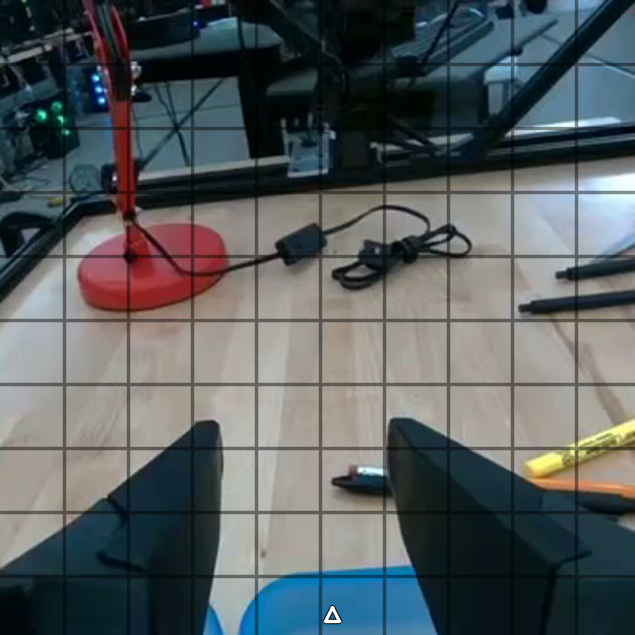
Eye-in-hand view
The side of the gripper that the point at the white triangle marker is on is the right.
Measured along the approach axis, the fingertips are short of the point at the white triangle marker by 0.096 m.
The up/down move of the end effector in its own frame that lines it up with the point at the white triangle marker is 0.139 m down.
